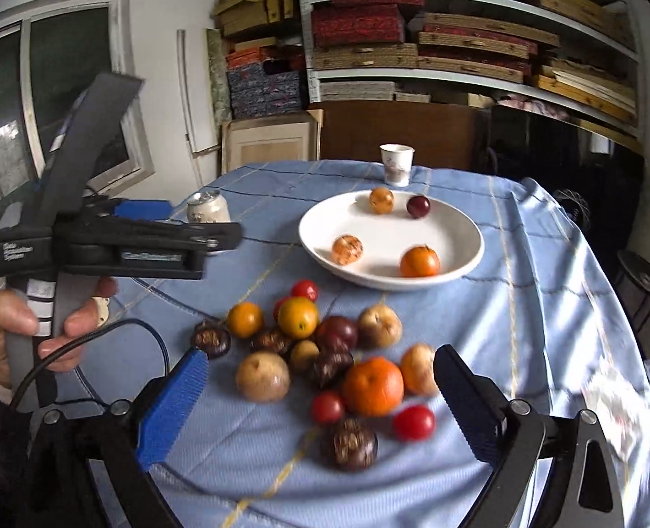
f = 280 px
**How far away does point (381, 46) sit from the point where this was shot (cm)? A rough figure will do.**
105 cm

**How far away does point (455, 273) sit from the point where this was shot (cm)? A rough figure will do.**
28 cm

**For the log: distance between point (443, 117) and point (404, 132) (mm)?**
215 mm

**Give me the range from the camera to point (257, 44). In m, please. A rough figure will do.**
1.35 m

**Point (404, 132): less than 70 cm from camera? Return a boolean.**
False

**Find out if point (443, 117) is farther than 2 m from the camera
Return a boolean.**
False

